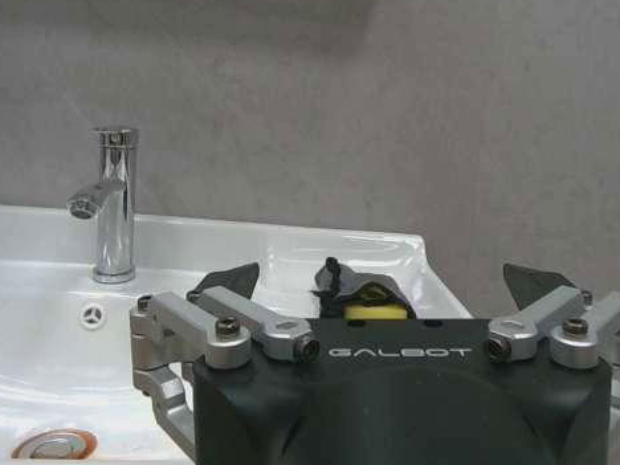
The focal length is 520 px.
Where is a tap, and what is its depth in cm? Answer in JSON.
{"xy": [100, 198], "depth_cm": 55.3}
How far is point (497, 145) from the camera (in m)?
0.76
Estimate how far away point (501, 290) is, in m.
0.79
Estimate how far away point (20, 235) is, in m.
0.67
